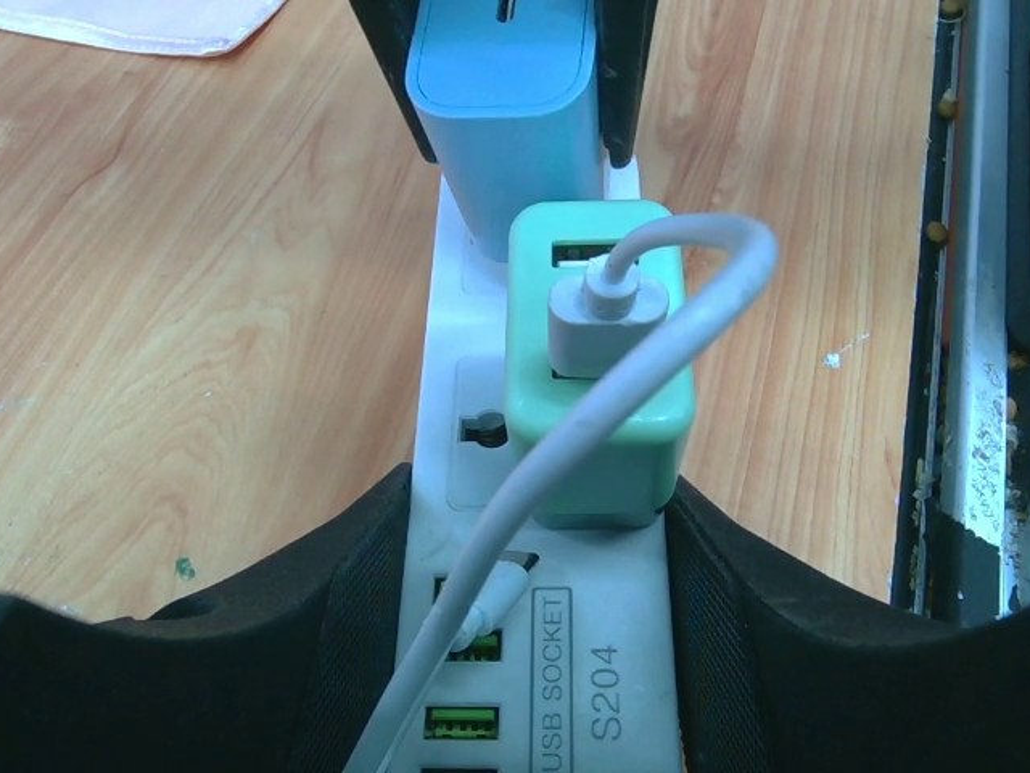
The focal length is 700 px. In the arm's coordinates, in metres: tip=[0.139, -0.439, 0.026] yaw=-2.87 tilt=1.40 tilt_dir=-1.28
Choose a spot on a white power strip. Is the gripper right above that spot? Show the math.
White power strip: pixel (578, 685)
Spot straight below the gripper: (543, 480)
Error right in the image ≈ 0.008 m
Error up in the image ≈ -0.043 m
Image right, in the arm's axes = (cos(yaw), sin(yaw)) = (cos(-2.87), sin(-2.87)) = (-0.963, -0.268)
Image up, in the arm's axes = (-sin(yaw), cos(yaw)) = (0.268, -0.963)
Move = error right · image right + error up · image up = 0.008 · (-0.963, -0.268) + (-0.043) · (0.268, -0.963) = (-0.019, 0.039) m
Goal = tip + move = (0.139, -0.439) + (-0.019, 0.039) = (0.120, -0.400) m
Distance to move = √((-0.019)² + 0.039²) = 0.043 m
Lined up (within 0.02 m)? 0.043 ≥ 0.02, so no
